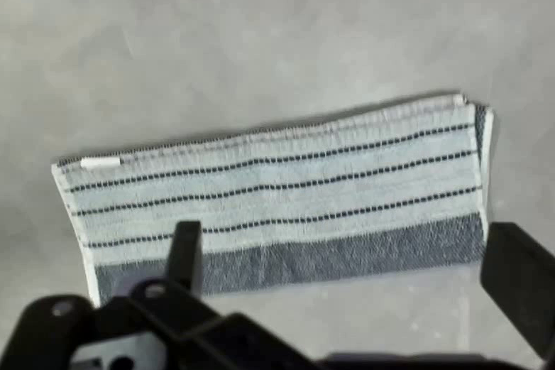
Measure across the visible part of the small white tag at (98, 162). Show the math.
True span ≈ 4.3 cm
Opposite edges: (79, 163), (120, 161)
Apparent span = √((120 − 79)² + (163 − 161)²) = 41 px
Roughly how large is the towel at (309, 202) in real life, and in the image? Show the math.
True span ≈ 42.5 cm
Opposite edges: (79, 241), (488, 173)
Apparent span = √((488 − 79)² + (241 − 173)²) = 415 px
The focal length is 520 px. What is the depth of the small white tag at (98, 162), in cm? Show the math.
Depth = focal length × true span / apparent span = 520 × 4.3 / 41 = 54.5 cm
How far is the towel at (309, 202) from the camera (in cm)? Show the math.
Depth = focal length × true span / apparent span = 520 × 42.5 / 415 = 53.3 cm
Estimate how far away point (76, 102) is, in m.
0.51
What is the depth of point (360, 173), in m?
0.50
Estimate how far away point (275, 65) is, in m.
0.48
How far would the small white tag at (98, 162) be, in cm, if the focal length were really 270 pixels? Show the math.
Depth = focal length × true span / apparent span = 270 × 4.3 / 41 = 28.3 cm
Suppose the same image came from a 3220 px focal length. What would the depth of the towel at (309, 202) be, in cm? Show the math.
Depth = focal length × true span / apparent span = 3220 × 42.5 / 415 = 329.8 cm
